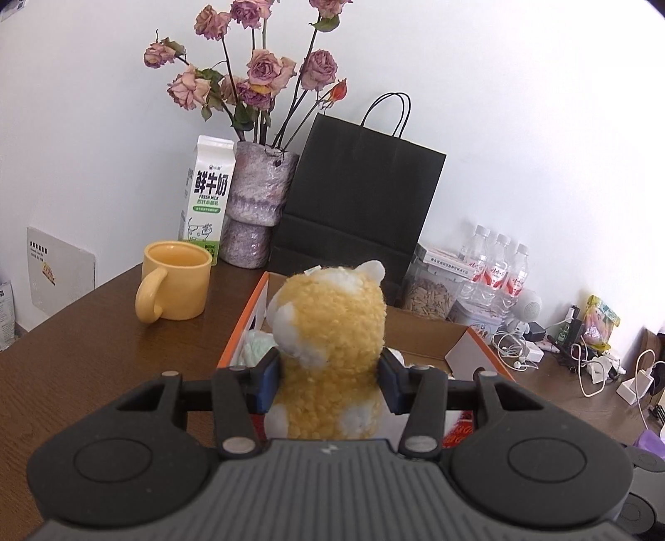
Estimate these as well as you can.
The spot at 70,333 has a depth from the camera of 258 mm.
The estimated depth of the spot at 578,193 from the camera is 606 mm.
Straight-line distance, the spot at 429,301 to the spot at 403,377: 512 mm.
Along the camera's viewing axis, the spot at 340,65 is 561 mm out.
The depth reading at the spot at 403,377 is 107 mm.
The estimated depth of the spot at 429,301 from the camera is 590 mm.
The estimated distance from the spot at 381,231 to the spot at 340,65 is 382 mm.
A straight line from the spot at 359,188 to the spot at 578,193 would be 612 mm long.
